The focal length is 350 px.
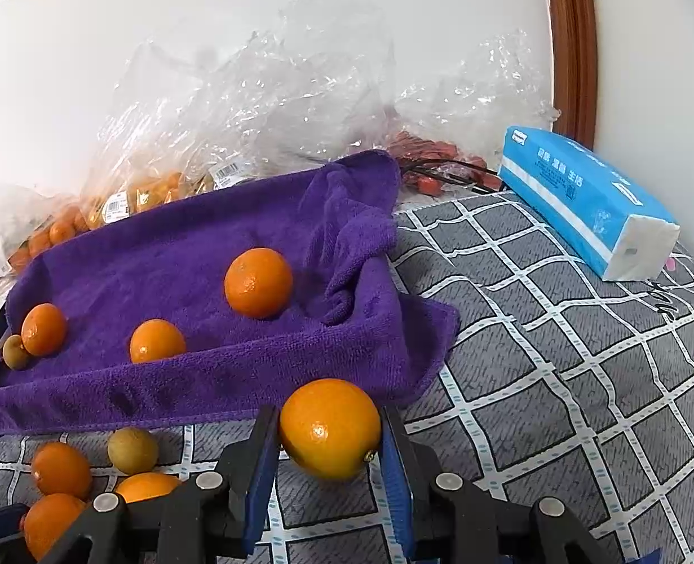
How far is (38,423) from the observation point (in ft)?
0.42

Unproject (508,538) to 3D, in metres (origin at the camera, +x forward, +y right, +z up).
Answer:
(0.058, 0.039, -0.057)

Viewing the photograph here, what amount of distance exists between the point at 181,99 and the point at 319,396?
0.40 metres

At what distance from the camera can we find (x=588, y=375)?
0.14 metres

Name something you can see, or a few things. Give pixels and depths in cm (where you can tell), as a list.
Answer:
- blue tissue pack (587, 208): 19.4 cm
- greenish-brown fruit (16, 351)
- purple towel tray (188, 395): 13.6 cm

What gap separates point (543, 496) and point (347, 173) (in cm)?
26.7

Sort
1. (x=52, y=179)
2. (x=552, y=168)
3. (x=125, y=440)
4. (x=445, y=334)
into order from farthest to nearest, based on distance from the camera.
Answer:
(x=52, y=179) > (x=552, y=168) > (x=445, y=334) > (x=125, y=440)

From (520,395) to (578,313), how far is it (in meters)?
0.07

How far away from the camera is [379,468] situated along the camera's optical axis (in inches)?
4.73

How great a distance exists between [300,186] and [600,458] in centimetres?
28.4

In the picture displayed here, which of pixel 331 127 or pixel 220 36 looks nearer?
pixel 331 127

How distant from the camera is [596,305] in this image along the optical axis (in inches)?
6.69

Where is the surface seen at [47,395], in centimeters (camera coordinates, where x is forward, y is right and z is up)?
(12.3, -15.5, -5.3)

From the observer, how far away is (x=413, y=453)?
0.09 meters

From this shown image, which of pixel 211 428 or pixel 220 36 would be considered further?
pixel 220 36

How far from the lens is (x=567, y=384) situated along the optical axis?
13.5 centimetres

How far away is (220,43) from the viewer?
0.35 metres

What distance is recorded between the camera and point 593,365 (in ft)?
0.45
